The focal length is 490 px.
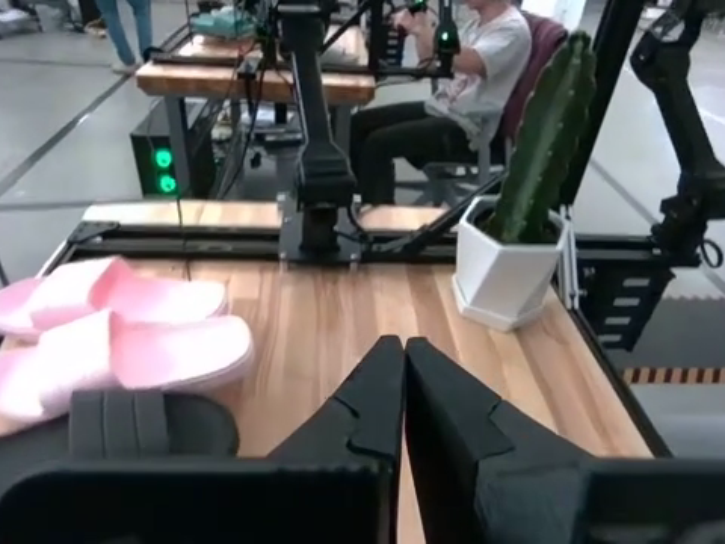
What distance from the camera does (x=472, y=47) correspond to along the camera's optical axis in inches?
76.28

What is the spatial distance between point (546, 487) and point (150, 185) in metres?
2.40

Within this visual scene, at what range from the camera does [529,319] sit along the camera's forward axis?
68.5 centimetres

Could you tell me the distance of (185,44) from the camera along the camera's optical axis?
6.143ft

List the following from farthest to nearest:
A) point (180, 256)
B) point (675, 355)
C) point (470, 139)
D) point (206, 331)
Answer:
point (470, 139)
point (675, 355)
point (180, 256)
point (206, 331)

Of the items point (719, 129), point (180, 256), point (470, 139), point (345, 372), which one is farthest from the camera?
point (719, 129)

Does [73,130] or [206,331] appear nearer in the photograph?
[206,331]

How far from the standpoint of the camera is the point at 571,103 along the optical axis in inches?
20.61

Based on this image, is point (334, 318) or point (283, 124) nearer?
point (334, 318)

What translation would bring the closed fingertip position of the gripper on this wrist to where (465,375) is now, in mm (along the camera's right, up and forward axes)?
(7, 2, -25)

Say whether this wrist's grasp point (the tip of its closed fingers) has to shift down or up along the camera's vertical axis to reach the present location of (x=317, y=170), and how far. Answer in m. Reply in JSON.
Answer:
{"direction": "up", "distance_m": 0.166}

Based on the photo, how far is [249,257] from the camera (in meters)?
0.77

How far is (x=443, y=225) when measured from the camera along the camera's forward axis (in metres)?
0.75

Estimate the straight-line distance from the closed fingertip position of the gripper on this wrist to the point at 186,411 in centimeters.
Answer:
39.2

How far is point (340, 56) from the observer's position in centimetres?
178.7

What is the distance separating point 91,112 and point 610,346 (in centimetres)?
395.0

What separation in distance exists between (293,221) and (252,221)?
0.08 metres

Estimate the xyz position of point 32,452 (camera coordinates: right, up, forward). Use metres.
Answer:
(-0.273, -0.149, 0.401)

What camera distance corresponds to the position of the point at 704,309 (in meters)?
2.14

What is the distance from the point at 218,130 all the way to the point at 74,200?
99.4cm

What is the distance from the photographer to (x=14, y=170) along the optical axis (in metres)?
2.86

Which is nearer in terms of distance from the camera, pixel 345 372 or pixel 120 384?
pixel 120 384

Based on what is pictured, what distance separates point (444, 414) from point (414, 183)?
248.6cm

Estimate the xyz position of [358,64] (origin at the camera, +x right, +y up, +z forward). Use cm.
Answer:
(-1.4, 74.8, 176.3)

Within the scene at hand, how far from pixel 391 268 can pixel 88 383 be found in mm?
463

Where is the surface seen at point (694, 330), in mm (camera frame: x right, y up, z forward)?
(1387, -243, 2018)

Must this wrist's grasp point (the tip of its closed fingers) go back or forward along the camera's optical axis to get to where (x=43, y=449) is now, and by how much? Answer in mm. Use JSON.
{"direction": "forward", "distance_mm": 295}
